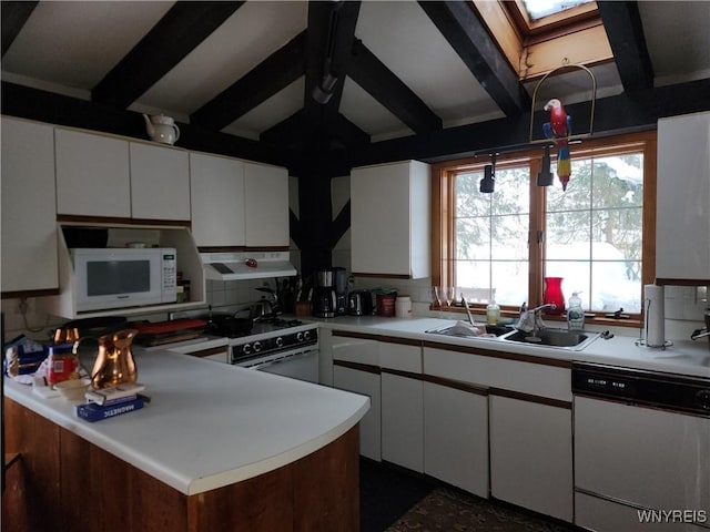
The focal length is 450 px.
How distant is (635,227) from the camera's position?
2643 millimetres

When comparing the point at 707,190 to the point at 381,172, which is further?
the point at 381,172

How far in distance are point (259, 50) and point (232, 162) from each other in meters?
0.74

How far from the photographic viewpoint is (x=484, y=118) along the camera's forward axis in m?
3.08

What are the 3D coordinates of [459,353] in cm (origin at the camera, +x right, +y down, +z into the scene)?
(59, 49, 256)

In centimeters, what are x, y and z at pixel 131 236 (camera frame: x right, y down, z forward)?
(-141, -19, 287)

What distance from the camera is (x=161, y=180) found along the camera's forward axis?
104 inches

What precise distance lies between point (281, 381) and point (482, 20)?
79.4 inches

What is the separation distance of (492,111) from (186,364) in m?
2.44

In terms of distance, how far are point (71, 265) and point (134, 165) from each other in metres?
0.65

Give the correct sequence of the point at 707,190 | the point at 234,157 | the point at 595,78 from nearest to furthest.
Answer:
the point at 707,190 → the point at 595,78 → the point at 234,157

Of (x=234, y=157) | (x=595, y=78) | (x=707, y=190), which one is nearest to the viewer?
(x=707, y=190)

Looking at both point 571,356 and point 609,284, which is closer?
point 571,356

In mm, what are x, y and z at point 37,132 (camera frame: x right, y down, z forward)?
(-1515, -637, 2162)

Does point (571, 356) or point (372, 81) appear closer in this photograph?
point (571, 356)

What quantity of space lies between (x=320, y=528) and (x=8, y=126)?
2157mm

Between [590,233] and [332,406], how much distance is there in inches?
82.0

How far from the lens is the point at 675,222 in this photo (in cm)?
214

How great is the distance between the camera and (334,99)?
9.69 ft

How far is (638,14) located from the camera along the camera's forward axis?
2.03m

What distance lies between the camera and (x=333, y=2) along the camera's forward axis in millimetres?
2010

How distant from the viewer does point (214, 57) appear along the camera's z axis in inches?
102

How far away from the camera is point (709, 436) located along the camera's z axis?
1882mm
